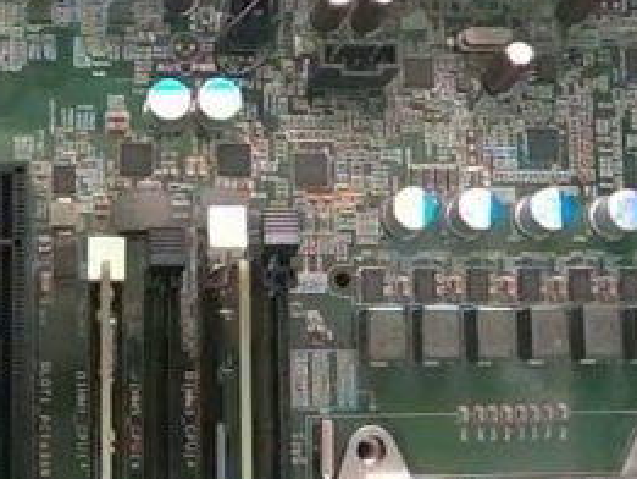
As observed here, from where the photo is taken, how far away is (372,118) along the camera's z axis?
19.4 cm

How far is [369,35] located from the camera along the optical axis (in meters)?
0.196

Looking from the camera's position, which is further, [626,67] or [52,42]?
[626,67]

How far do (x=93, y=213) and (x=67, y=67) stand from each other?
2.9 centimetres

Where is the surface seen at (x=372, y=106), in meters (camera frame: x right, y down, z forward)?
(0.010, -0.026, 0.194)

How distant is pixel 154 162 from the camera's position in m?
0.184

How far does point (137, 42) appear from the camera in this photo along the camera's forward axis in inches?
7.37

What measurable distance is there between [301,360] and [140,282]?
0.034 meters

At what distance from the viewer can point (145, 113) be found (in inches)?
7.29

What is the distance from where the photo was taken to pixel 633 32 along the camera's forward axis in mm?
208

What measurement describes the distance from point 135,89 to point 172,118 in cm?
1.3

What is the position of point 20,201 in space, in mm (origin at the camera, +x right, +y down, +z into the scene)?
(-54, -7, 171)

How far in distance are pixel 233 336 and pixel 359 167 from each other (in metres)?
0.043

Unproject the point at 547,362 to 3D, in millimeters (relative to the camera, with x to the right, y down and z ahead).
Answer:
(43, 24, 192)

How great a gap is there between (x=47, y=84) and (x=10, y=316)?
46mm

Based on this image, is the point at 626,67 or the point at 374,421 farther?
the point at 626,67

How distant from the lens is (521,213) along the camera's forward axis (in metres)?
0.194

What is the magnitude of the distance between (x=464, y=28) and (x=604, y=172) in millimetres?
39

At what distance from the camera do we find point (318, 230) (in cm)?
18.8

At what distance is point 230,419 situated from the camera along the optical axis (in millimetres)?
172
